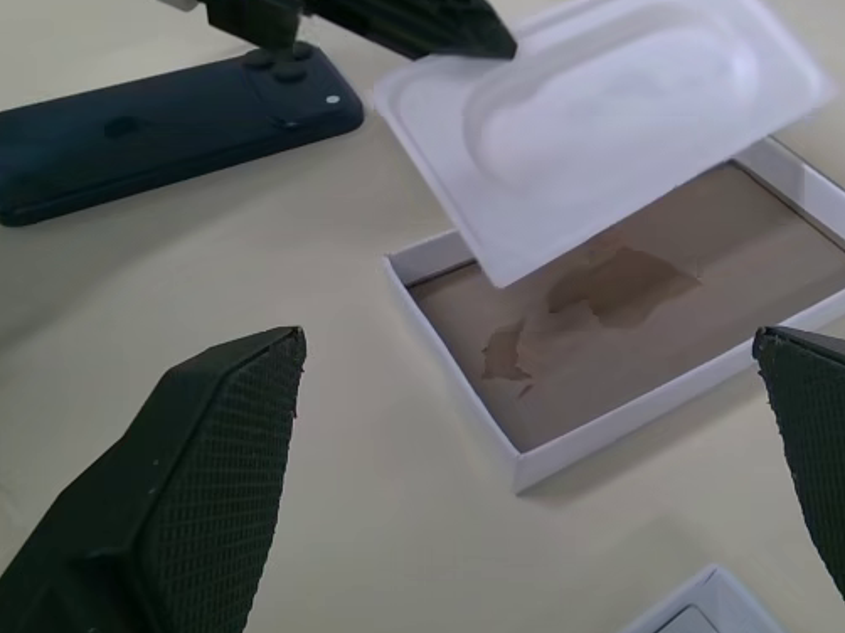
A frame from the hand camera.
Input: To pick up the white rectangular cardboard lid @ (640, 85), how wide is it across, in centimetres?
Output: About 7.8 cm
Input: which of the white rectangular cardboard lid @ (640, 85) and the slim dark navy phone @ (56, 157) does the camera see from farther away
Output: The slim dark navy phone
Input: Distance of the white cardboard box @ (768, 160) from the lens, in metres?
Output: About 0.269 m
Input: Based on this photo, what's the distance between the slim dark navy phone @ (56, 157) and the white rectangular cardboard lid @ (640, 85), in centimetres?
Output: About 24.4 cm
